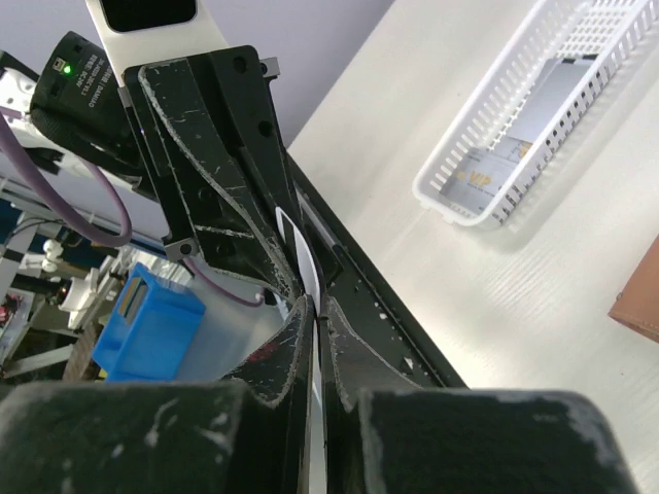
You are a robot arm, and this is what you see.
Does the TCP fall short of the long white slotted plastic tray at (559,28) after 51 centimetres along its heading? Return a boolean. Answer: False
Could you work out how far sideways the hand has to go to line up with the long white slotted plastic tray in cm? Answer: 23.9 centimetres to the right.
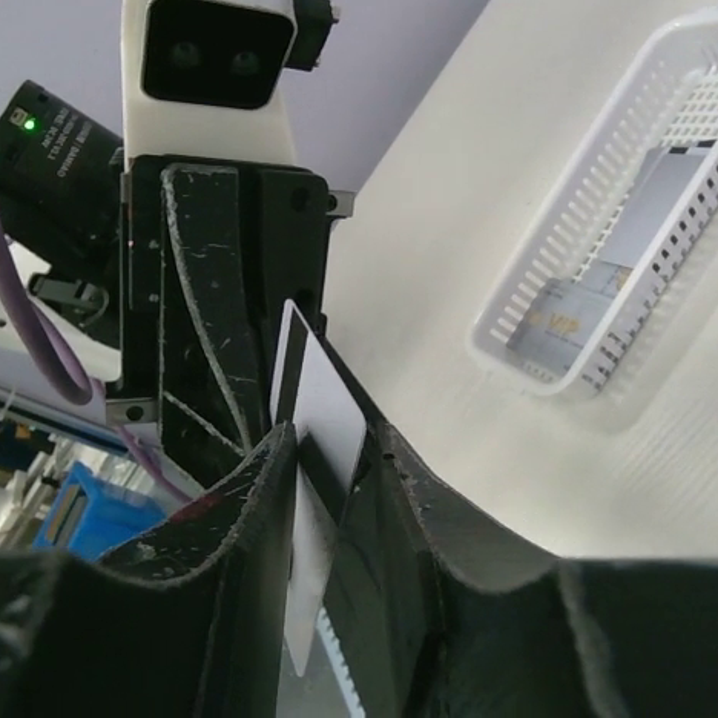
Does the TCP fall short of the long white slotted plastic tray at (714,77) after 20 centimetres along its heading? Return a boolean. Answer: True
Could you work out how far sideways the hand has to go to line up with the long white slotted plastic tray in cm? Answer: 25.4 centimetres to the right.
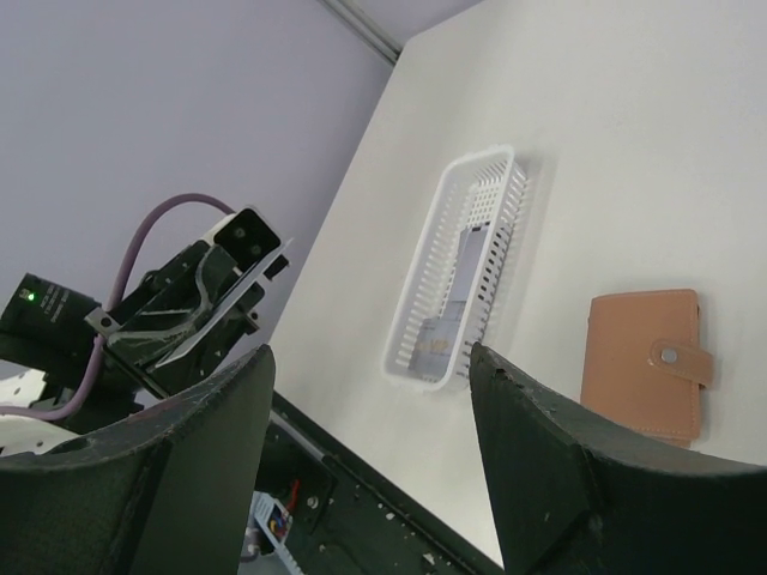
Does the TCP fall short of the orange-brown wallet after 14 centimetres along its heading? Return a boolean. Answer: False
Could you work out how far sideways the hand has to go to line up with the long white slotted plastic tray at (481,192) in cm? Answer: 12.0 centimetres to the right.
